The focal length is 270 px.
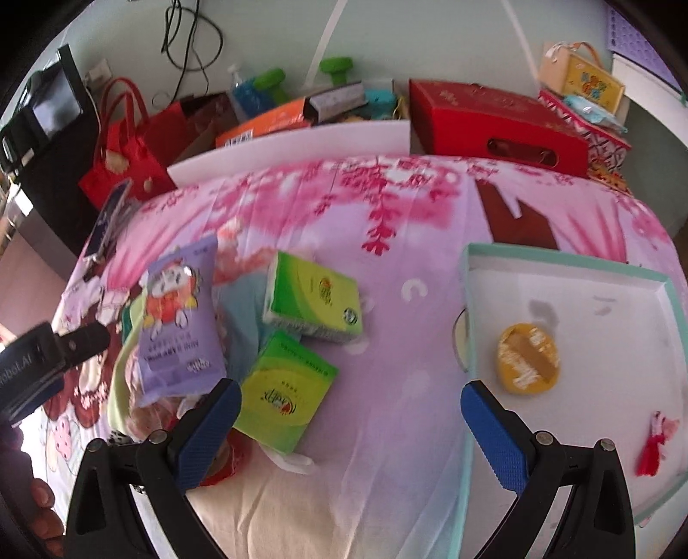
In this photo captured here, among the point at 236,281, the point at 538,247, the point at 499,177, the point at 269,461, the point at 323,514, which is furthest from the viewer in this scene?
the point at 499,177

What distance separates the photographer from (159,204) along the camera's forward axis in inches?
13.43

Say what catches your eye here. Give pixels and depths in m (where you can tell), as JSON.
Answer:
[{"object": "yellow round tin", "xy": [527, 359], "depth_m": 0.140}, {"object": "small red charm", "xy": [656, 443]}, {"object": "purple wipes pack", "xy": [179, 323], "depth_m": 0.121}, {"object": "teal-rimmed white tray", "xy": [469, 275]}]

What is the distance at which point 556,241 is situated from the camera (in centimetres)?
20.4

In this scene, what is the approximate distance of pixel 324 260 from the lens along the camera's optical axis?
0.23 m

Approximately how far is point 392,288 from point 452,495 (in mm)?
156

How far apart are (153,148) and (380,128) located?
15.14 inches

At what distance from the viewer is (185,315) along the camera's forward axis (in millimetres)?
122

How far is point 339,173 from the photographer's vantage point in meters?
0.29

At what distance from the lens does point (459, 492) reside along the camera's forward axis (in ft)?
0.40

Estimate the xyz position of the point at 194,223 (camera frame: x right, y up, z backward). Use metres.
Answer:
(-0.196, 0.102, -0.285)

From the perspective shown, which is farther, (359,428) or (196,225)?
(196,225)

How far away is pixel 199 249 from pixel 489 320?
20.6 centimetres

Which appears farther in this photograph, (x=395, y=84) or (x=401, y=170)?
(x=395, y=84)

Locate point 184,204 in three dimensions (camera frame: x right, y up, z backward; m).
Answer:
(-0.242, 0.147, -0.318)

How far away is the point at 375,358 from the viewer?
17.7cm

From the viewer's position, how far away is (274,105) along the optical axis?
0.47 meters

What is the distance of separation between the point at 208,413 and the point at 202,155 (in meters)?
0.42
